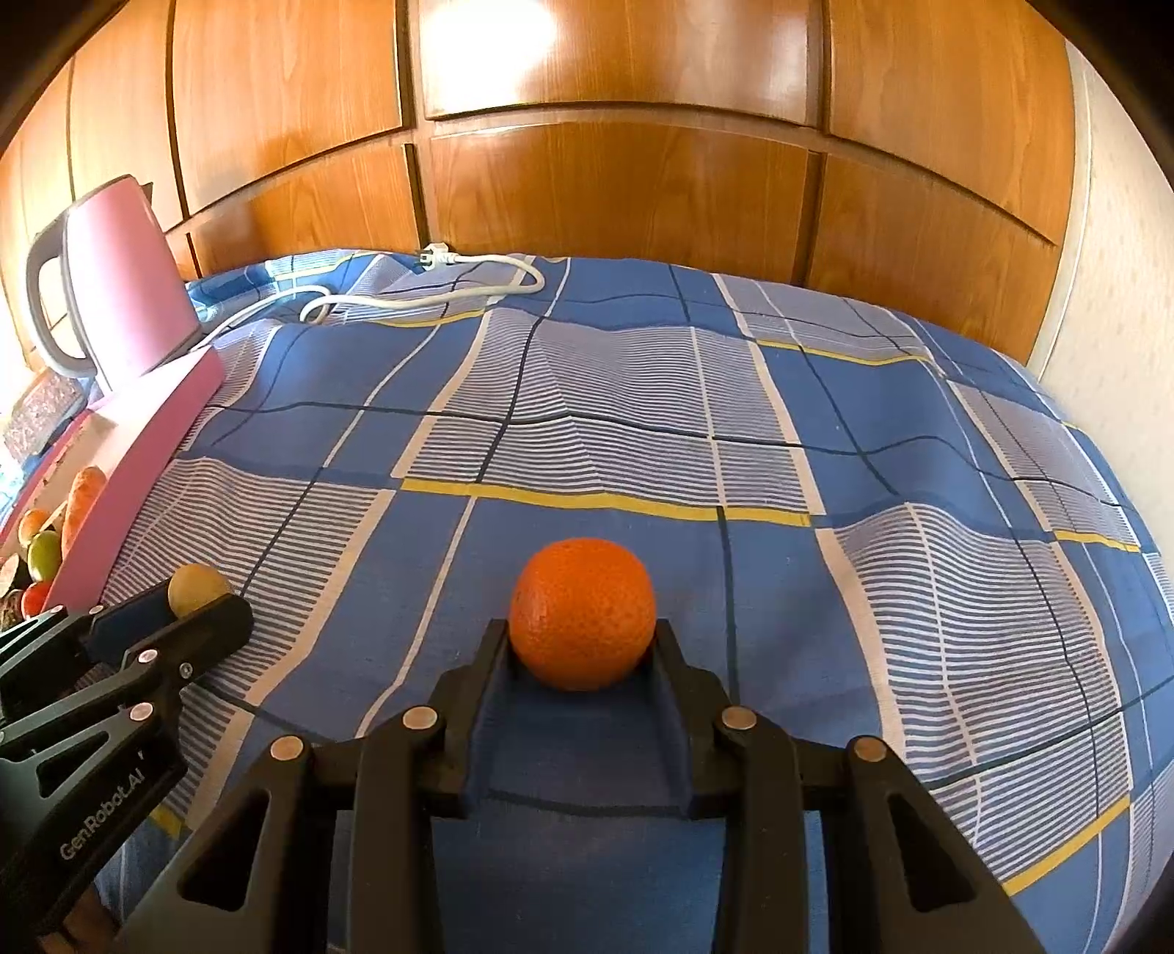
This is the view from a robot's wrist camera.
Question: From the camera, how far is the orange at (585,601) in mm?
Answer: 98

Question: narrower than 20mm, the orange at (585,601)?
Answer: No

